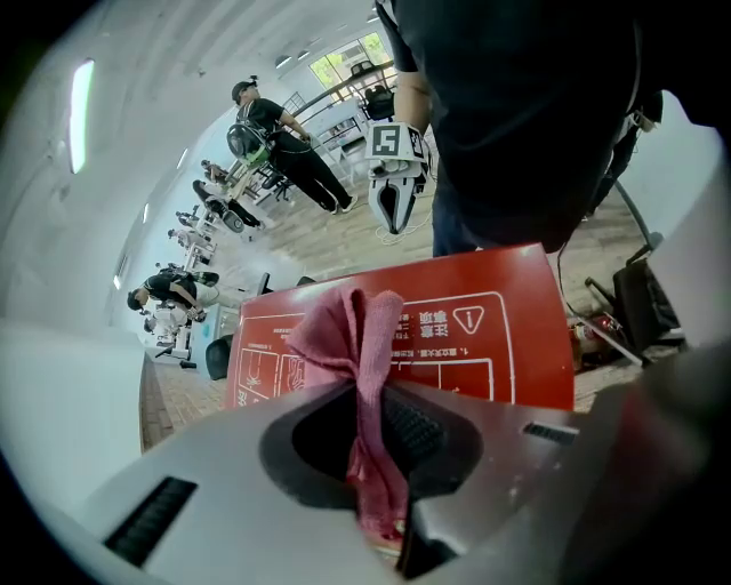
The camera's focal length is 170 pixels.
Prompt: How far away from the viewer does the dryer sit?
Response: I can't tell, because I don't see any dryer.

